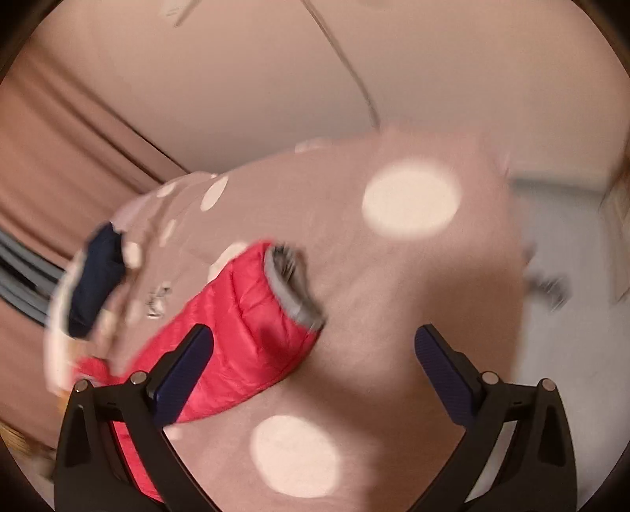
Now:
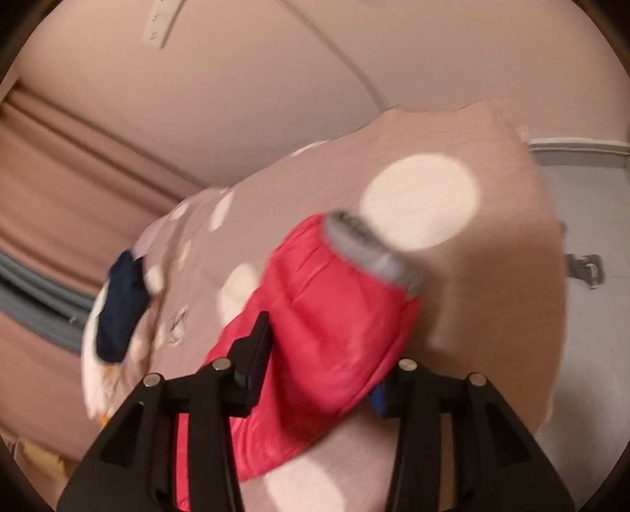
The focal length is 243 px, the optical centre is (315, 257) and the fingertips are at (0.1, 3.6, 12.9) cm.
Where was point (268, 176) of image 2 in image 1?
[265, 166]
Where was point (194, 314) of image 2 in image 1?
[178, 289]
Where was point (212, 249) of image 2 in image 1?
[200, 229]
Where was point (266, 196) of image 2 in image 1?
[262, 184]
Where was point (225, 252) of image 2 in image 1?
[216, 232]
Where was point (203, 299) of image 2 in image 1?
[189, 274]
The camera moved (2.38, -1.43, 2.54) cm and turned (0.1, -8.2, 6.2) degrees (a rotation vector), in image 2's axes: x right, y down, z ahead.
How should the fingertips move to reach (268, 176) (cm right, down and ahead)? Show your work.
Same point in image 1: (265, 166)
Lens distortion: too large to triangulate
Depth ≈ 28.9 cm
Right of the camera ≈ -5.9 cm
Down from the camera ≈ -10.2 cm
Offset = (right, down, depth) − fingertips = (-5.9, -10.2, 28.9) − (0.1, 3.6, 12.9) = (-6.0, -13.8, 16.0) cm
Would the fingertips close on that exact spot? no
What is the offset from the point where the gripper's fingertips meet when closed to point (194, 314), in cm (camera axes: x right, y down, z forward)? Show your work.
Same point in image 1: (178, 289)
Lens distortion: too large to triangulate
Depth ≈ 29.7 cm
Right of the camera ≈ -16.6 cm
Down from the camera ≈ 7.8 cm
Offset = (right, down, depth) − fingertips = (-16.6, 7.8, 29.7) − (0.1, 3.6, 12.9) = (-16.7, 4.2, 16.8) cm
Would the fingertips close on that exact spot? no
